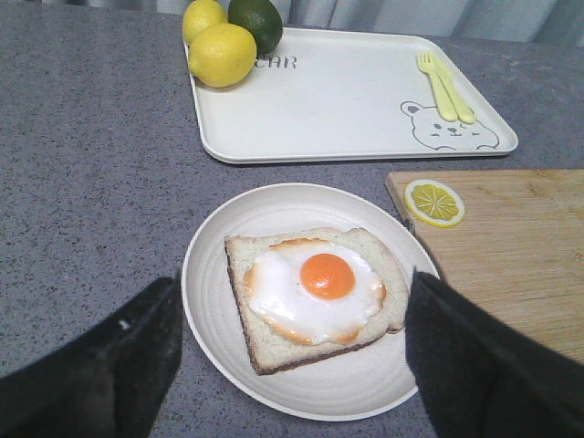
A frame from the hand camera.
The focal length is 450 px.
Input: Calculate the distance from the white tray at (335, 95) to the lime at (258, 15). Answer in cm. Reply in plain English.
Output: The vector from the white tray at (335, 95) to the lime at (258, 15) has a length of 13 cm.
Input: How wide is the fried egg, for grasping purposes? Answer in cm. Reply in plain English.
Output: The estimated width of the fried egg is 9 cm.
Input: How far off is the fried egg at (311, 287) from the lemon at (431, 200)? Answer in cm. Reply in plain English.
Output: A string stretched from the lemon at (431, 200) to the fried egg at (311, 287) would measure 17 cm.
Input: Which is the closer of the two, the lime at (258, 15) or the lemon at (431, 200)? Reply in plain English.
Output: Looking at the lime at (258, 15) and the lemon at (431, 200), what sits nearer the lens is the lemon.
